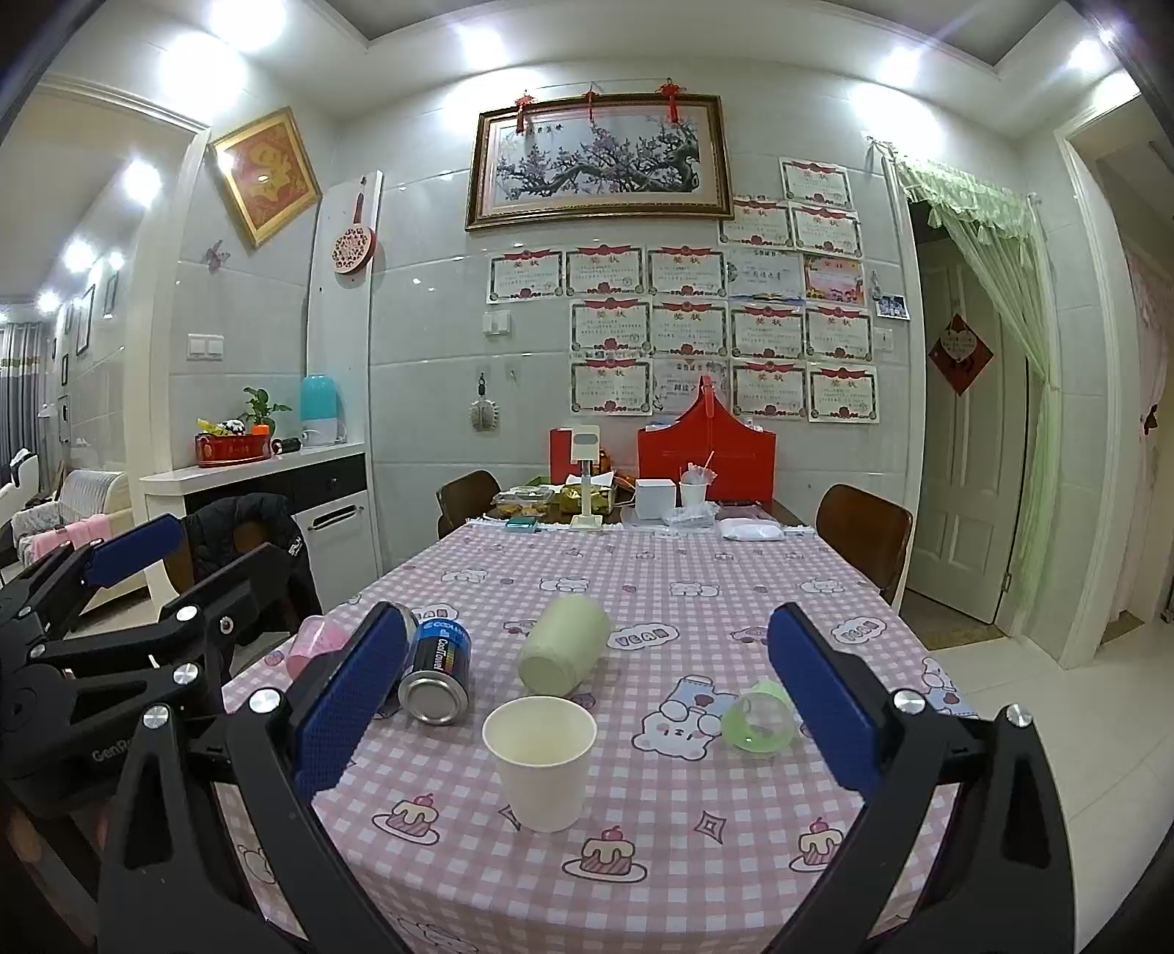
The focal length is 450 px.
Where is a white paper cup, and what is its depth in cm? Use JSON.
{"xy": [540, 740], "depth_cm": 28.9}
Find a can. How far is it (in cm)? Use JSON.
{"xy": [434, 687], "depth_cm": 35.5}
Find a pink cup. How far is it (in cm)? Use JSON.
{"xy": [320, 634], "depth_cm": 40.9}
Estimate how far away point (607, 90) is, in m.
1.306
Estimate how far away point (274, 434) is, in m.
1.402
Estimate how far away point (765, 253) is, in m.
1.346
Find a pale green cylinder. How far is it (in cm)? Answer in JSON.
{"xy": [569, 637], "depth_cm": 42.8}
